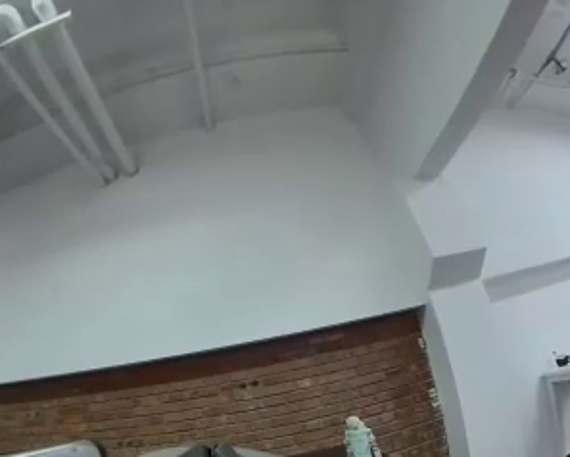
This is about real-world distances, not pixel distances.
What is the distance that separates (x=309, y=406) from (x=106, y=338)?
1300 mm

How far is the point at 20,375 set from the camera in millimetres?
1189

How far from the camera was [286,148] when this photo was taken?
7.470ft

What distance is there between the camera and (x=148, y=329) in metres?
1.48

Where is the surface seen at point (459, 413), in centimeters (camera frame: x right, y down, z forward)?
(108.1, 98.5, 142.0)

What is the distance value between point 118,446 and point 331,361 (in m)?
1.42

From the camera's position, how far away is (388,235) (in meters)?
1.98

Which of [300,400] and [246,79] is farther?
[246,79]

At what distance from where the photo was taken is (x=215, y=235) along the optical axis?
1839 millimetres

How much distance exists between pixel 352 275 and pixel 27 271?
2264mm

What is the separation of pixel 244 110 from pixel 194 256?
133.7 centimetres

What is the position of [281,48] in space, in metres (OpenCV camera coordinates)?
(0.022, -1.323, 2.105)

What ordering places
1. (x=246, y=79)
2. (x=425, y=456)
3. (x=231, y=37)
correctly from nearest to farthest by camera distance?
(x=425, y=456) → (x=231, y=37) → (x=246, y=79)

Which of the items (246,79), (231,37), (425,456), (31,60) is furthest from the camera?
(246,79)

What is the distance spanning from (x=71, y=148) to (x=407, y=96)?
2.16 m

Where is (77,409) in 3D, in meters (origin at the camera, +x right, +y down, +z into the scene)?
(-1.269, 1.106, 1.259)

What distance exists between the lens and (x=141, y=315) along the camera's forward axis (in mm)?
1511

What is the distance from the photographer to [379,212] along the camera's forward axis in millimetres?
2063

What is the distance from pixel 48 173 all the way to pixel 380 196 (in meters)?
2.68

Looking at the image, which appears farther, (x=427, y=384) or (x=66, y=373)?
(x=427, y=384)

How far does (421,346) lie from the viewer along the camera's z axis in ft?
5.83

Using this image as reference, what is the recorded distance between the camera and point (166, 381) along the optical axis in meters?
1.46

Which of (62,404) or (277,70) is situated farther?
(277,70)
